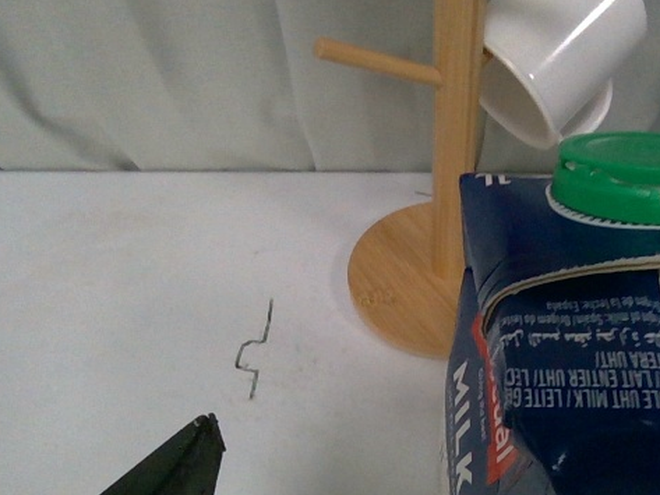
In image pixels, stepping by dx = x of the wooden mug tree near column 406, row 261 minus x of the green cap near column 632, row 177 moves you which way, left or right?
left

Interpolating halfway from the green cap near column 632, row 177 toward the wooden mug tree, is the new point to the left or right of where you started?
left

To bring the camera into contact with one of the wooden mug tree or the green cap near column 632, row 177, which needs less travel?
the green cap

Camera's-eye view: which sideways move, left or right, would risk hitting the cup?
right

